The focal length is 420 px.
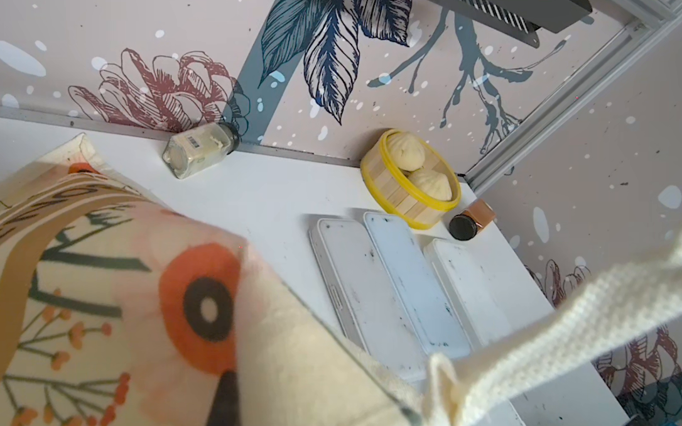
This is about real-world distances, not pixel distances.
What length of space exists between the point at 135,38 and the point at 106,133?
0.121 metres

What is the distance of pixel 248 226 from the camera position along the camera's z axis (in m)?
0.550

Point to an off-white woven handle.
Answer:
[623, 294]

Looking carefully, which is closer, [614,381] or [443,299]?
[443,299]

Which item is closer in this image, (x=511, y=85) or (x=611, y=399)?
(x=611, y=399)

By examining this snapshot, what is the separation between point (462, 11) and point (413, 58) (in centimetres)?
27.1

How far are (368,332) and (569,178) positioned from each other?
1.982ft

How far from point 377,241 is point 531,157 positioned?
20.15 inches

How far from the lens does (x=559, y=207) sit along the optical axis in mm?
961

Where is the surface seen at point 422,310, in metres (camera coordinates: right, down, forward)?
(0.097, 0.115, 0.618)

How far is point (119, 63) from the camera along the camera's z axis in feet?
1.546

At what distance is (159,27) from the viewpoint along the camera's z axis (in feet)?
1.522

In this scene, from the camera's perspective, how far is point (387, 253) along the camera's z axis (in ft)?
2.121

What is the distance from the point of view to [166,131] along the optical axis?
1.898ft

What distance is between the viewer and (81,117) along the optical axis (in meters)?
0.496

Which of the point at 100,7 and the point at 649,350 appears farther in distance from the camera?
the point at 649,350

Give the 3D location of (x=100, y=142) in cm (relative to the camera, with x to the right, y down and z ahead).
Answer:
(-30.1, -8.1, 47.6)

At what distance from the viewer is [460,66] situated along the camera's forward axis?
2.538 feet
